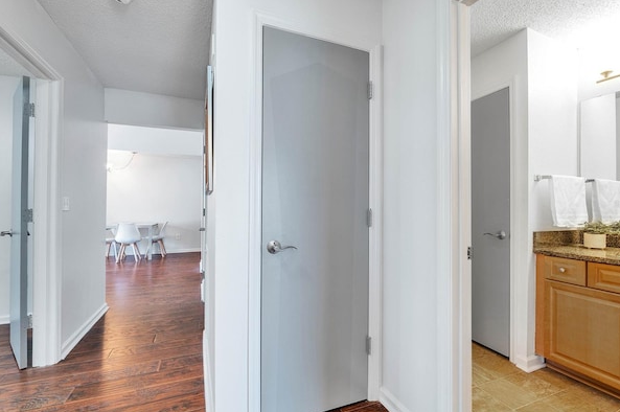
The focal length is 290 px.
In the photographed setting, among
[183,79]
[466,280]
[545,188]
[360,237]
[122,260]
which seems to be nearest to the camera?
[466,280]

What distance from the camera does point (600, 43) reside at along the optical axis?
2.16 metres

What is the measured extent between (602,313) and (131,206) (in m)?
7.93

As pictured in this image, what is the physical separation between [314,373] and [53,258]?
2116 millimetres

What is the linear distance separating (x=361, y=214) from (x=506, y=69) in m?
1.75

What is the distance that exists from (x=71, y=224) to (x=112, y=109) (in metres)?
1.48

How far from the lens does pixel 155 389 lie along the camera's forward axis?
74.1 inches

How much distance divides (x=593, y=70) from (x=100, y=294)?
5022 mm

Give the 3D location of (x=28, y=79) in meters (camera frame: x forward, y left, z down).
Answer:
(2.17, 2.06, -0.93)

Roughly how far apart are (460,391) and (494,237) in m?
1.42

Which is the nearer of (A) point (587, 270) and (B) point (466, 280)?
(B) point (466, 280)

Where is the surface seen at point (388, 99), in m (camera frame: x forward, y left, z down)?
(1.71, -0.47, -0.63)

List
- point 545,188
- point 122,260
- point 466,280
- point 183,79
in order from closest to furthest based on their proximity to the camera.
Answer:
point 466,280 → point 545,188 → point 183,79 → point 122,260

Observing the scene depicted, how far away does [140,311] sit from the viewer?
3255 millimetres

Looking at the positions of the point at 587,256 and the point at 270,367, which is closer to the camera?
the point at 270,367

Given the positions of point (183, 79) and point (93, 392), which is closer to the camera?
point (93, 392)

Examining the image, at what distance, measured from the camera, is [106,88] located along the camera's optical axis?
129 inches

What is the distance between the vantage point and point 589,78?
223 centimetres

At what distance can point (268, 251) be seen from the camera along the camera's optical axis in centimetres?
151

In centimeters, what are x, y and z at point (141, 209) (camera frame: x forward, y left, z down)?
(698, 398, 8)

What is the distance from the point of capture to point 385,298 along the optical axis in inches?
68.0

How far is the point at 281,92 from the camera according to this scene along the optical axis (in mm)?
1536

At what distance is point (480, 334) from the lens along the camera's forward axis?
2.41 meters
